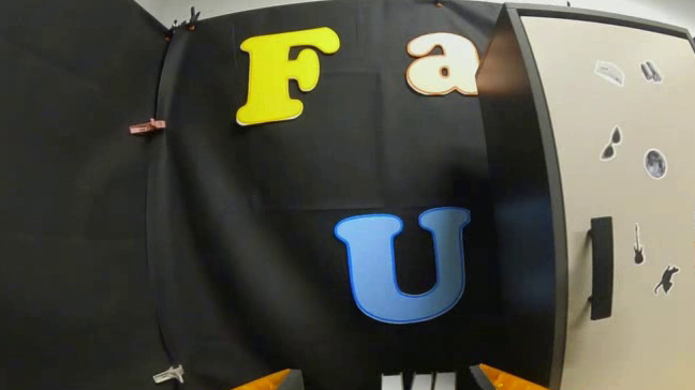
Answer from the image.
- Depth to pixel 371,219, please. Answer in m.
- 0.826 metres
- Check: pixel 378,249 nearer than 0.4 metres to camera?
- no
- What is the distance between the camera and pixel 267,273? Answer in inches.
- 32.1 inches
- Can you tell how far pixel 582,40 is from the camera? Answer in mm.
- 368 millimetres
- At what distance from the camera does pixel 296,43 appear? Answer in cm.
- 88.1 centimetres
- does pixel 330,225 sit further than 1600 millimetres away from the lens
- no
